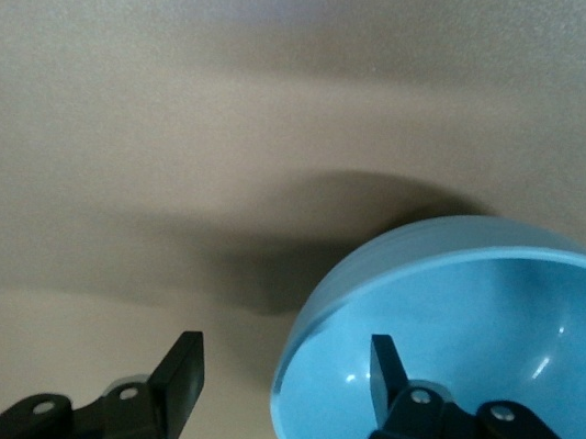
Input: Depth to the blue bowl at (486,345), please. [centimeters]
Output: About 19.3 centimeters.
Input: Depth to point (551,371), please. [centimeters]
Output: About 18.0 centimeters.
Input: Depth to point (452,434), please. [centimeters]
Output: About 10.5 centimeters.
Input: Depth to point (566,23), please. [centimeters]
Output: About 13.0 centimeters.
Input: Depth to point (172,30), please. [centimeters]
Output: About 13.8 centimeters.
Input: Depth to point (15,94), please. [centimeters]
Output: About 15.2 centimeters.
